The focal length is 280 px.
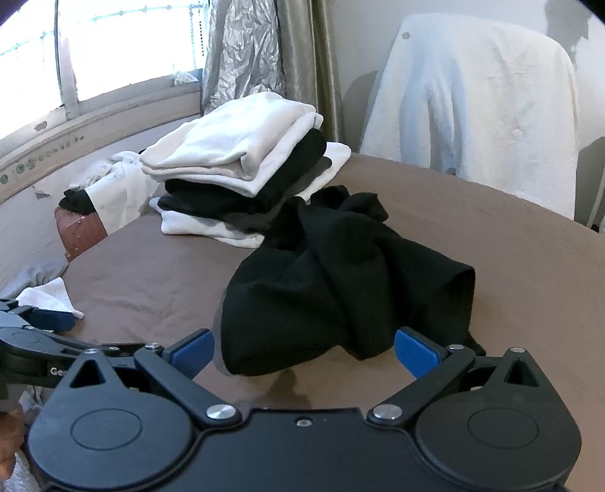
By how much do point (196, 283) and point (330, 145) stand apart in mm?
555

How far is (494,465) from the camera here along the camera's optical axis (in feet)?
0.109

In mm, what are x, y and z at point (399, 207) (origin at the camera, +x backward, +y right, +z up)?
(-561, 193, 116)

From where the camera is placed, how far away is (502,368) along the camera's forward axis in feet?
0.219

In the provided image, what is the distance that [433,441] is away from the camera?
44 millimetres

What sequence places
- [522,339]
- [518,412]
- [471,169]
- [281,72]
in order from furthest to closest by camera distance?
1. [281,72]
2. [471,169]
3. [522,339]
4. [518,412]

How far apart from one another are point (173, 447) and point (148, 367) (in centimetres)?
3.6

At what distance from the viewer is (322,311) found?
0.943 ft

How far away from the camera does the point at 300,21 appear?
2.985 ft

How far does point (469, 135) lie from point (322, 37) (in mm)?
870

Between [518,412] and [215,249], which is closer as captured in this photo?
[518,412]

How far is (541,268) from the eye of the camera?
14.74 inches

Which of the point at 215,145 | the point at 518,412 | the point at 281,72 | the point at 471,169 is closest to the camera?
the point at 518,412

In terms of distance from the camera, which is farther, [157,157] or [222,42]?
[222,42]

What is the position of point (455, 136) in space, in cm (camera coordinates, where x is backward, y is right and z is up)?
(-77.5, 49.1, 42.0)

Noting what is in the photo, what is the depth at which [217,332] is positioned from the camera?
0.337 meters

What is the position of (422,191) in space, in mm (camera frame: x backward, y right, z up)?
(-619, 275, 169)

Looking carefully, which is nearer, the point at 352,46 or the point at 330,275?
the point at 330,275

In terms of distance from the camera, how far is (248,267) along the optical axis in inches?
14.95

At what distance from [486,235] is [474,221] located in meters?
0.052

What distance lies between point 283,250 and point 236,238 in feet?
0.384

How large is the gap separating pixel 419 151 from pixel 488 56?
460 millimetres

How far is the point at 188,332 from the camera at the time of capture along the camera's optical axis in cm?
33.5
